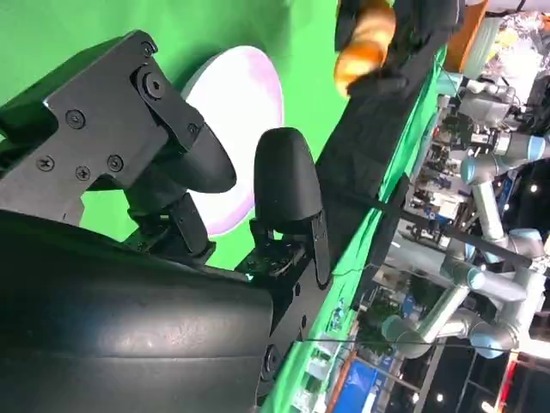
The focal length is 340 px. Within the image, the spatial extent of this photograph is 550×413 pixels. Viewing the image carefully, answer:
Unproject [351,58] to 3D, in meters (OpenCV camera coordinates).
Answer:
(0.065, -0.128, 0.283)

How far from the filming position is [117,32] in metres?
0.208

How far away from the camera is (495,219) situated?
1086 millimetres

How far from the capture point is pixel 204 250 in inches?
5.67

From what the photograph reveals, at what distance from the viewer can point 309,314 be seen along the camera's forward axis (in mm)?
106

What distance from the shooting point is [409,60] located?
276 mm

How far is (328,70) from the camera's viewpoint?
52.3cm

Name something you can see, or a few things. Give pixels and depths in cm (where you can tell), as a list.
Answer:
- plate [245,107]
- held bread [365,44]: 28.2 cm

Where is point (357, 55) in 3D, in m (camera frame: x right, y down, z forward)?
(0.070, -0.130, 0.282)

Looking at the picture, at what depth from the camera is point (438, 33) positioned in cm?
26.8

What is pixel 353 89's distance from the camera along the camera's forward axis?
293mm
